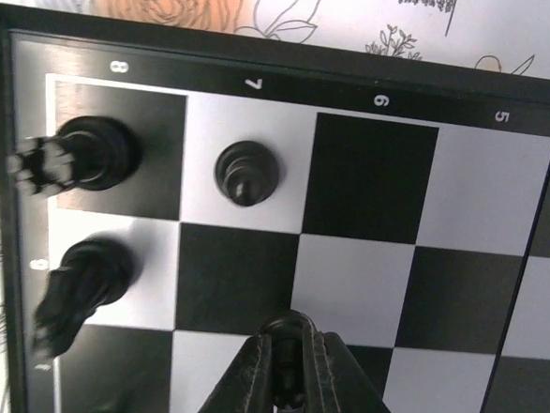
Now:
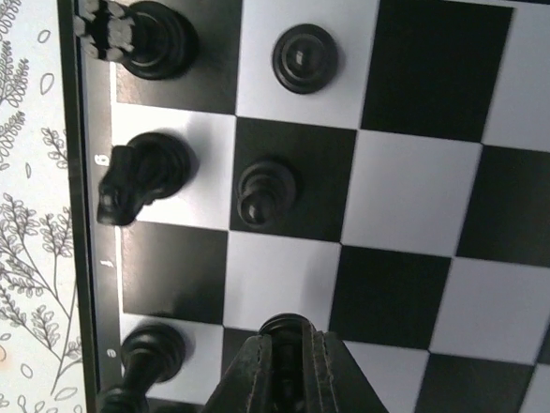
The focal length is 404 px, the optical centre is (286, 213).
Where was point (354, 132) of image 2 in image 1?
[296, 236]
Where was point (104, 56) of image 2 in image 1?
[40, 192]
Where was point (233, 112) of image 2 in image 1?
[178, 218]
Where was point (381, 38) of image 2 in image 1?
[320, 152]
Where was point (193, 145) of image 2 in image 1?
[136, 249]
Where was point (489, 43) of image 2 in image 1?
[418, 158]
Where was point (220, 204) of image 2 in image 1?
[165, 304]
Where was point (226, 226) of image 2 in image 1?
[171, 326]
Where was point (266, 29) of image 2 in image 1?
[209, 144]
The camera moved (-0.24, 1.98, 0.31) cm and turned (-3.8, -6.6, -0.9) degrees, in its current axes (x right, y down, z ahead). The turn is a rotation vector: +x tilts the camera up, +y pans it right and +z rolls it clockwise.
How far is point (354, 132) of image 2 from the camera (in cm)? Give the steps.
Match in image 1: (296, 236)
Lens distortion: small
With the camera's turn undone = (296, 236) rotated by (3.8, 6.6, 0.9) degrees = (343, 210)
Disparity in y = 210 − 132 = 78 px
Pixels from centre = 210 − 213 = -3 px
Depth = (focal length × move down − pixels from centre × move ahead) / disparity = (404 × 1.98 − (-3) × 0.31) / 78 = (799.92 − (-0.93)) / 78 = 800.85 / 78 = 10.3 cm
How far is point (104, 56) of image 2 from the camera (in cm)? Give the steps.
Match in image 1: (40, 192)
Lens distortion: small
With the camera's turn undone = (40, 192) rotated by (3.8, 6.6, 0.9) degrees = (99, 164)
Disparity in y = 164 − 56 = 108 px
Pixels from centre = 164 − 213 = -49 px
Depth = (focal length × move down − pixels from centre × move ahead) / disparity = (404 × 1.98 − (-49) × 0.31) / 108 = (799.92 − (-15.19)) / 108 = 815.11 / 108 = 7.5 cm
